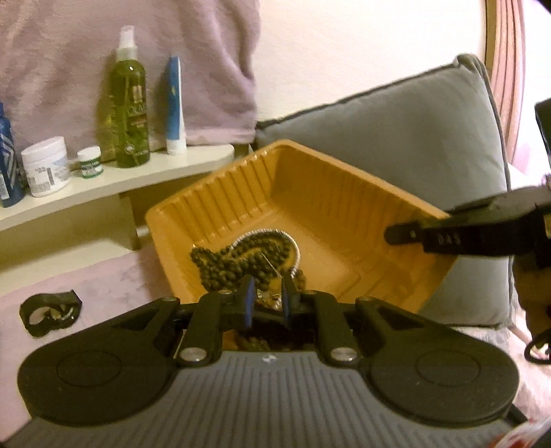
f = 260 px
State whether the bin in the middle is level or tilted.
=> Tilted to one side
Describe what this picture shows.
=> An orange-tan bin with dark items inside is held by a black gripper on the right, in front of a white shelf with bottles and jars and a grey cushion, with another black gripper in the foreground.
distance the spot at <310, 193> and the green spray bottle at <129, 103>
Spell it out.
=> twenty-four centimetres
What distance is the spot at <310, 193> from the camera at? Spell it out.
=> thirty-one centimetres
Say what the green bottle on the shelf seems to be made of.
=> It seems to be made of glass or clear plastic.
depth of the green spray bottle at <129, 103>
Spell it out.
=> twenty-four centimetres
